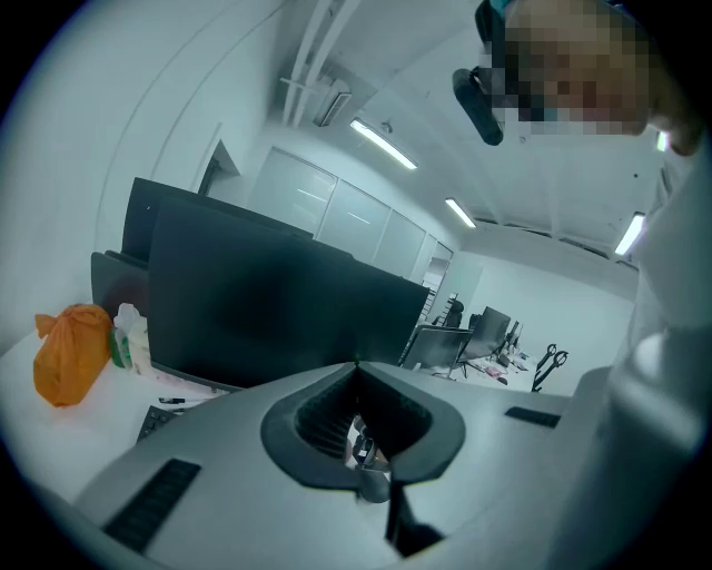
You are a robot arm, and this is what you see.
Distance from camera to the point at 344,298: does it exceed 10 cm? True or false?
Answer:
true
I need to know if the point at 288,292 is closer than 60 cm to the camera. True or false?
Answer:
true
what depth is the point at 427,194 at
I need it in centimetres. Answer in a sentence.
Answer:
The estimated depth of the point at 427,194 from the camera is 350 cm.
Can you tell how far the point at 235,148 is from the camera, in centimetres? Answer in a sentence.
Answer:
Relative to the camera, the point at 235,148 sits at a depth of 133 cm.
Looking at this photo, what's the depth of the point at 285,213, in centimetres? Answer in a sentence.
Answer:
The point at 285,213 lies at roughly 242 cm from the camera.
